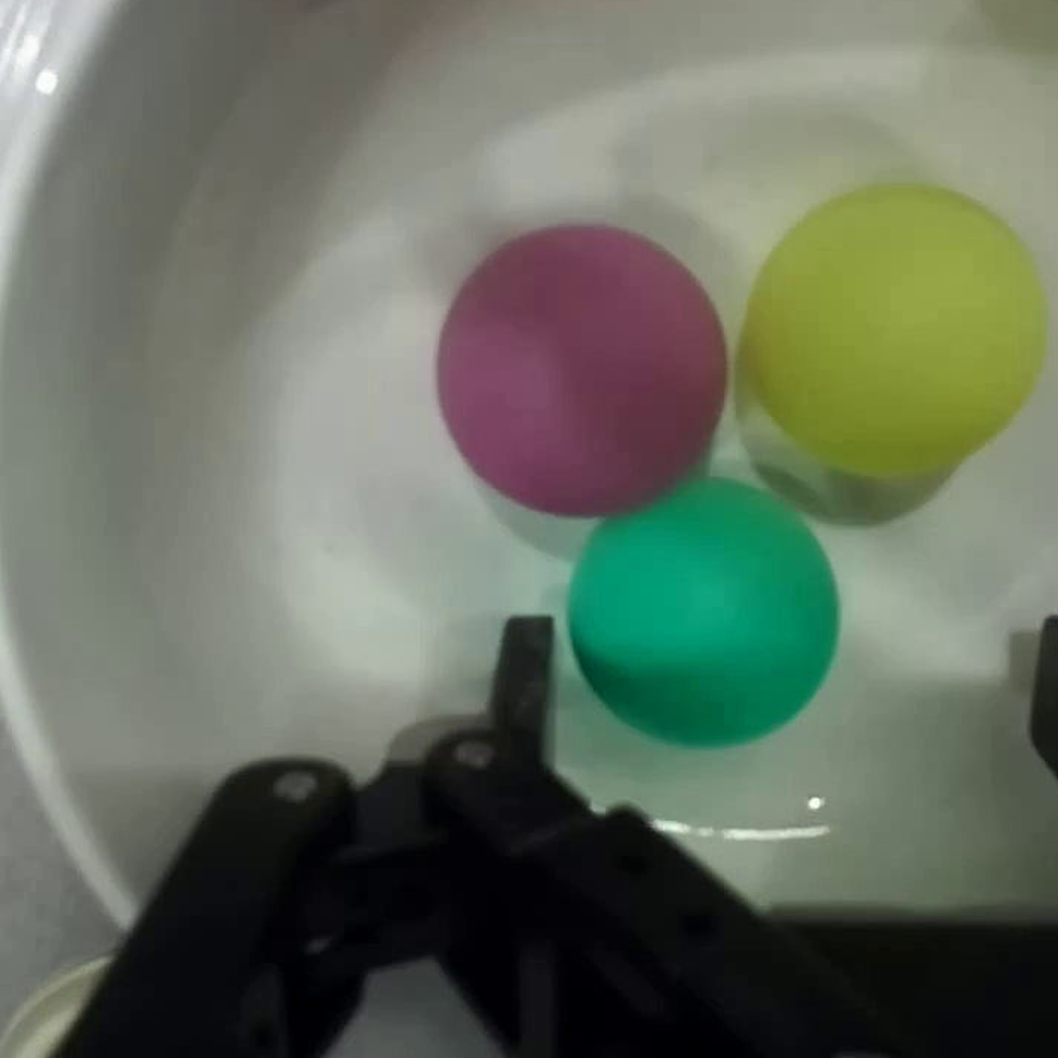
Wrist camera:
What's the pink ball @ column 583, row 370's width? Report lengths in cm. 3.8 centimeters or so.
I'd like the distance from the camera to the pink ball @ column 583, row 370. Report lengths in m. Around 0.135 meters.
